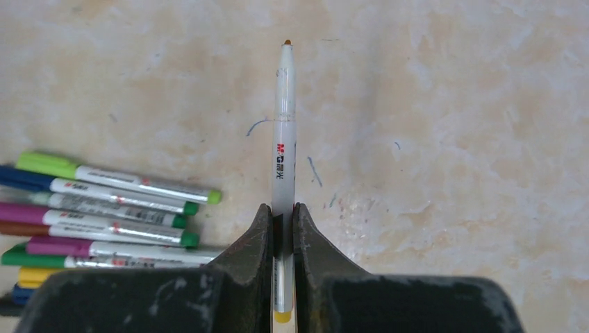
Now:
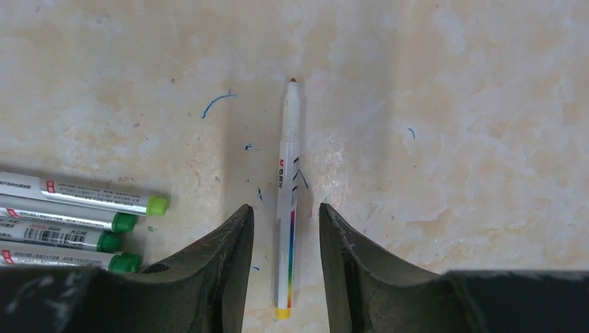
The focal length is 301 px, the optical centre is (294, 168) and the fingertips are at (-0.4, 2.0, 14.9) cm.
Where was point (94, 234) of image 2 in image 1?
[170, 216]
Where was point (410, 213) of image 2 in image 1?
[401, 206]
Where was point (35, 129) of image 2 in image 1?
[137, 144]
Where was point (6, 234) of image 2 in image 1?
[113, 214]
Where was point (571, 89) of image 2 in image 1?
[517, 112]
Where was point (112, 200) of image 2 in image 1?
[184, 191]
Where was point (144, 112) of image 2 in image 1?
[208, 132]
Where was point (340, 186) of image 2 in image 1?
[346, 185]
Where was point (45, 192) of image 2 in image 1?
[141, 185]
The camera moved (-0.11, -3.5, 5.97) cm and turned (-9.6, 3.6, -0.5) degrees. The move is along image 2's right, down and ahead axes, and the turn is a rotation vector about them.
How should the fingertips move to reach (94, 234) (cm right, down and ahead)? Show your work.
Match in image 1: (170, 216)
Lens distortion: small
Corrected for the turn = (170, 216) rotated by (9.6, -3.6, 0.5) degrees = (149, 165)
Parallax in y = 165 - 234 = -69 px
Pixels from centre = 165 - 168 = -3 px
Depth = (focal length * move down - pixels from centre * move ahead) / parallax = (301 * (-3.5) - (-3) * 5.97) / (-69) = (-1053.5 - (-17.91)) / (-69) = -1035.59 / (-69) = 15.0 cm
Right of the camera ~ -10.2 cm
Down from the camera ~ 3.3 cm
Offset = (right, down, depth) - fingertips = (-10.2, 3.3, 15.0) - (-0.4, 2.0, 14.9) = (-9.8, 1.3, 0.1) cm
If I closed now, would that point be between the fingertips? no
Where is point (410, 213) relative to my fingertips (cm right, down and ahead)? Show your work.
Match in image 1: (401, 206)
Lens distortion: small
Corrected for the turn = (401, 206) rotated by (9.6, -3.6, 0.5) degrees = (379, 156)
Parallax in y = 156 - 213 = -57 px
Pixels from centre = 156 - 168 = -12 px
Depth = (focal length * move down - pixels from centre * move ahead) / parallax = (301 * (-3.5) - (-12) * 5.97) / (-57) = (-1053.5 - (-71.64)) / (-57) = -981.86 / (-57) = 17.2 cm
Right of the camera = (x - centre x) * depth / focal length = (410 - 294) * 17.2 / 301 = 6.6 cm
Down from the camera = (y - centre y) * depth / focal length = (213 - 168) * 17.2 / 301 = 2.6 cm
Offset = (right, down, depth) - fingertips = (6.6, 2.6, 17.2) - (-0.4, 2.0, 14.9) = (7.0, 0.6, 2.3) cm
If I closed now, would that point be between the fingertips? no
